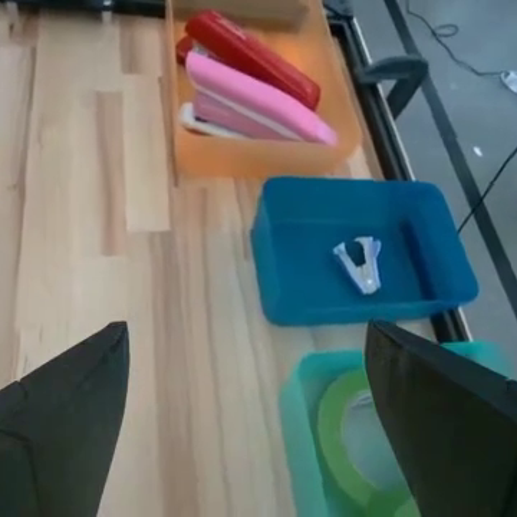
For the blue bin at <316, 210> to get to the orange bin at <207, 155>, it must be dragged across the image to the left.
Sliding the blue bin at <316, 210> over to the pink stapler at <239, 102> would move it in the image in this vertical direction: up.
To get the orange bin at <207, 155> to the position of the pink stapler at <239, 102>, move it in camera terms 3.1 cm right, 5.4 cm up and 0.7 cm forward.
